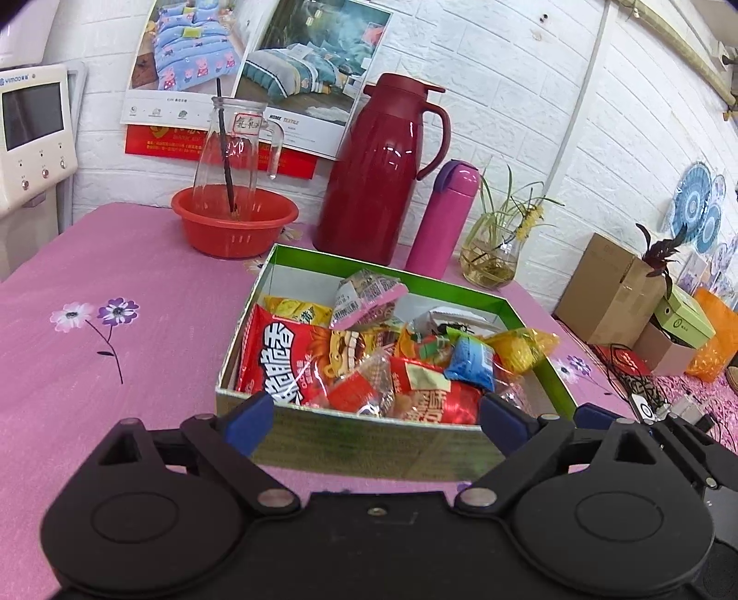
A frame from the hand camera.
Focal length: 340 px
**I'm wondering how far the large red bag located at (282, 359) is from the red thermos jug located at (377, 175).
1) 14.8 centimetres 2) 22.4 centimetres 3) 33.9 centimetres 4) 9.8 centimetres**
3

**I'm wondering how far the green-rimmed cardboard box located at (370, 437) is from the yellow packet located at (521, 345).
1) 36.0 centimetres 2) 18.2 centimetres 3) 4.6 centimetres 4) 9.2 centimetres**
2

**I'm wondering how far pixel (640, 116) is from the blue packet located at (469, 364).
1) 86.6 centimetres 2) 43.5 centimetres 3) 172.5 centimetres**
1

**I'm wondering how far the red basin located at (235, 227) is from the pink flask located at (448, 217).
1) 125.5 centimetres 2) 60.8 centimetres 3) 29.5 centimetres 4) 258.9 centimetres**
3

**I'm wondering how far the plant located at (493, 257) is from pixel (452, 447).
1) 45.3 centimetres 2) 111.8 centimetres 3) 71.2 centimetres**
1

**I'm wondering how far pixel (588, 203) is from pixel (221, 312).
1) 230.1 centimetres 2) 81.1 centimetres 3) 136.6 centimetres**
2

